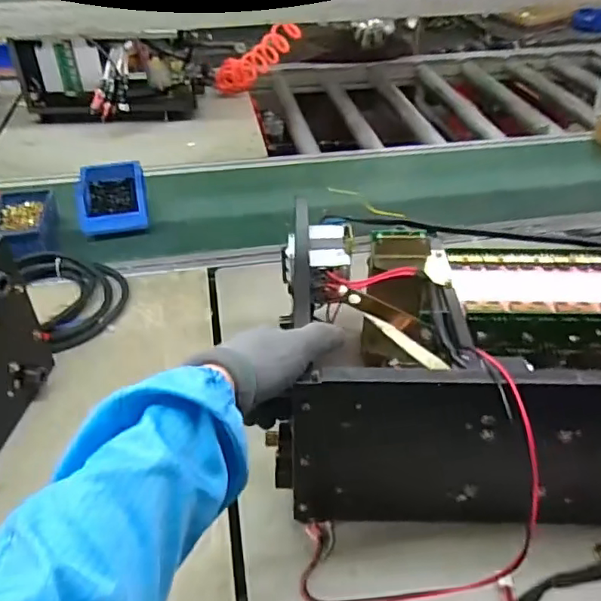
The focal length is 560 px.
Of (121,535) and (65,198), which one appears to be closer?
(121,535)

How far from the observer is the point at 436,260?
627 mm

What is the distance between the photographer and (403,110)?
1.52 m

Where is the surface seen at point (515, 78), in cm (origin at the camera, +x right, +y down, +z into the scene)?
(66.0, -68.4, 173.2)

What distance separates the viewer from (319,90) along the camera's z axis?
175.5 centimetres

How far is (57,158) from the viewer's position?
3.984 ft

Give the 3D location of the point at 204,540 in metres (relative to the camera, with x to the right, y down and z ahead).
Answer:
(-0.093, 0.233, 0.548)

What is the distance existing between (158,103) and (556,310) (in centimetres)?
109.0

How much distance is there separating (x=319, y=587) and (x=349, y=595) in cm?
2.7

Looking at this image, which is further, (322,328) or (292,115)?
(292,115)

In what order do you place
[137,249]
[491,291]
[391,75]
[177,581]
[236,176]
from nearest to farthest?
[177,581], [491,291], [137,249], [236,176], [391,75]

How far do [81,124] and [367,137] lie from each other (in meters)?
0.68

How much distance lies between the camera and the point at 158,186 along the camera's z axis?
1.13 m

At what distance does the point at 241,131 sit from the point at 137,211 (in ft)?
1.51

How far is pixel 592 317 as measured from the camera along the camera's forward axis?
565 millimetres

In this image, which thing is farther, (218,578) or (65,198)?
(65,198)

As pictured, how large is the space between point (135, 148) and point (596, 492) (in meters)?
1.10

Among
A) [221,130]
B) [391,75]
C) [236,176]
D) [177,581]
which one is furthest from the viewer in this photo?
[391,75]

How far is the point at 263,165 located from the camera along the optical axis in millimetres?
1224

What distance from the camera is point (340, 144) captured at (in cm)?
185.6

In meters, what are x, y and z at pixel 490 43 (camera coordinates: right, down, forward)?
(0.654, -0.885, 1.940)

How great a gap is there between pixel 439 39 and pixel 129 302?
2.08 m

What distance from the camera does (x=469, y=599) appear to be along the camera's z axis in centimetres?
49.7
